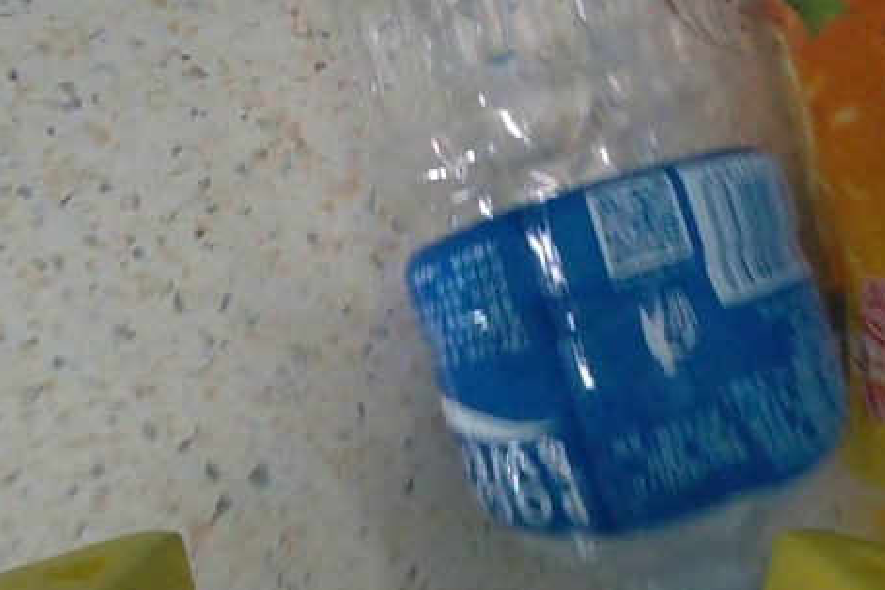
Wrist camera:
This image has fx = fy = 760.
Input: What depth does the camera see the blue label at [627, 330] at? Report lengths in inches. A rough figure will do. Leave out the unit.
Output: 4
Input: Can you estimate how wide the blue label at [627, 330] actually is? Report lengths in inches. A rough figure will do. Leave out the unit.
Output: 2
